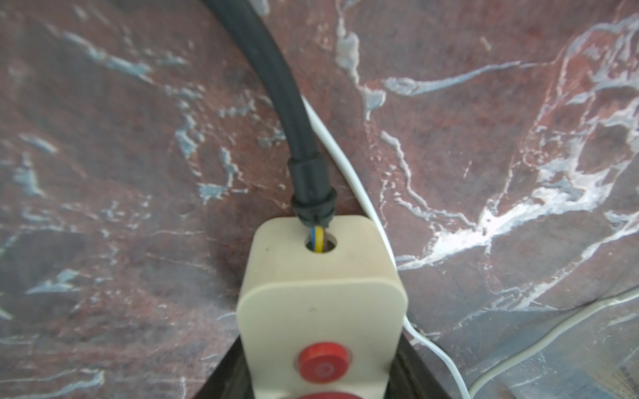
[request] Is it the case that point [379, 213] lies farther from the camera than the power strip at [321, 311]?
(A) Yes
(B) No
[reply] A
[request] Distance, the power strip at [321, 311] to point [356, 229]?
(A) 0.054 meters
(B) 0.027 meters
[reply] B
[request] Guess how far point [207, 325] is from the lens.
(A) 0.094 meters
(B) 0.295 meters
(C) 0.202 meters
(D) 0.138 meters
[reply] A
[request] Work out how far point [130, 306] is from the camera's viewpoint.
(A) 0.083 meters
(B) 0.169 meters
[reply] A
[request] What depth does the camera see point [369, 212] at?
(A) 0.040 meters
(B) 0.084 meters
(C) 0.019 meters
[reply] B
